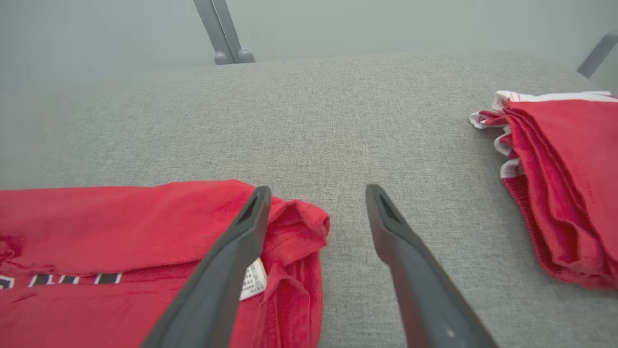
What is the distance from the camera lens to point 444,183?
0.608 ft

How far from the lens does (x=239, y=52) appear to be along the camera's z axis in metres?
0.64

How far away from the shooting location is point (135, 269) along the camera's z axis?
0.523 feet

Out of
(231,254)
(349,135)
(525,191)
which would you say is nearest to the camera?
(231,254)

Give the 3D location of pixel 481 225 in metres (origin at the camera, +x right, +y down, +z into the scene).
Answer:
(0.123, 0.038, 0.164)

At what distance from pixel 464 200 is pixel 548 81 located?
218 mm

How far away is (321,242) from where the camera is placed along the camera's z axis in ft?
0.45

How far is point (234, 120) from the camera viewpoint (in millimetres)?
253

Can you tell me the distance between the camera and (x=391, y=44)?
0.60m

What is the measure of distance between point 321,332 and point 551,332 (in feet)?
0.43

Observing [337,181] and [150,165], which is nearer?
[337,181]

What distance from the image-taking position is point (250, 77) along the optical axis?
31.6 centimetres

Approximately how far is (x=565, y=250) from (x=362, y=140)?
0.15 meters

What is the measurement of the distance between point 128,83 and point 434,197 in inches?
16.63

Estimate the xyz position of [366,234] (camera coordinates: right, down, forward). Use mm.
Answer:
(42, 44, 168)

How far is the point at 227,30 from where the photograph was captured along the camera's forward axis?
59.9 cm

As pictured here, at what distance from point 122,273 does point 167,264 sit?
36 mm

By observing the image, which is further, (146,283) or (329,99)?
(329,99)

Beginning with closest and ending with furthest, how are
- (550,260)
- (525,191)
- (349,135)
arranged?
(550,260), (525,191), (349,135)

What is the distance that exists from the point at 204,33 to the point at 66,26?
1.235 feet

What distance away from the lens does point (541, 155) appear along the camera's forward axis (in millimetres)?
147

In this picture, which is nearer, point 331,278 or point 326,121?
point 331,278

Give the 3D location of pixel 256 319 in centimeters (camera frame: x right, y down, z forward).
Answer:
(-2.7, 8.1, 13.0)
